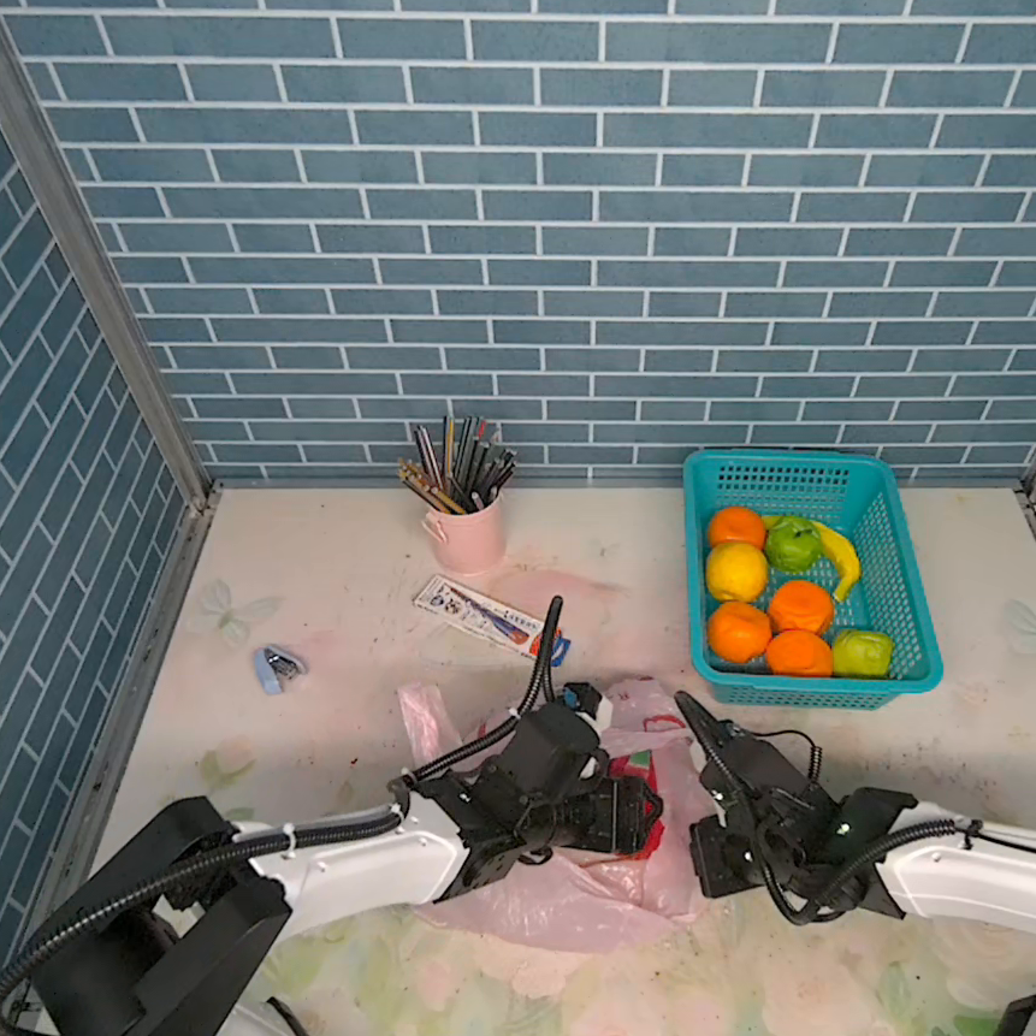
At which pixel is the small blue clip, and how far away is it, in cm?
(273, 664), 102.5 cm
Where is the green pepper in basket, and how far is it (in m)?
(794, 540), 1.097 m
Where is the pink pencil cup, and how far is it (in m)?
(466, 544), 1.081 m
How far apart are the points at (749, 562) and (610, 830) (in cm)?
41.3
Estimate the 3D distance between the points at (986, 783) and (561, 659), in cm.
48.7
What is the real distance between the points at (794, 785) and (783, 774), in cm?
1.2
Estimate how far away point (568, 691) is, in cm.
80.9
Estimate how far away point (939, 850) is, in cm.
57.7
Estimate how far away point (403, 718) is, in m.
0.793
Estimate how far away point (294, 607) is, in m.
1.098
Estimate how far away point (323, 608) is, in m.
1.097
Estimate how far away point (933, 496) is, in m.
1.240
